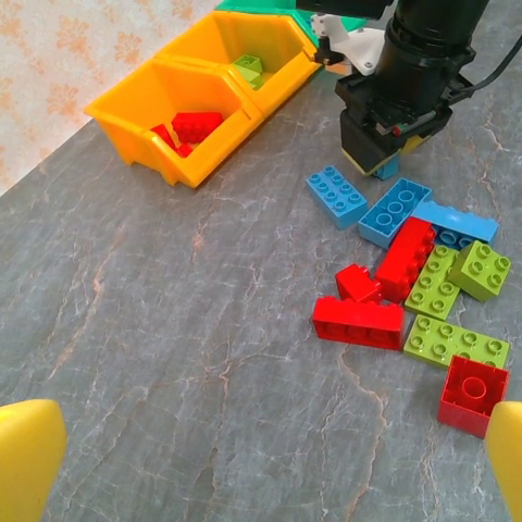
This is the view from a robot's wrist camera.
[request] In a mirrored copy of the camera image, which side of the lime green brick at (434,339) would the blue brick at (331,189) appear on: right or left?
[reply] Right.
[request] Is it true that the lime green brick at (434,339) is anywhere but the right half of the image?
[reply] No.
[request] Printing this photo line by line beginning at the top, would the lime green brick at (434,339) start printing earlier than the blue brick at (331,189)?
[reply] No.
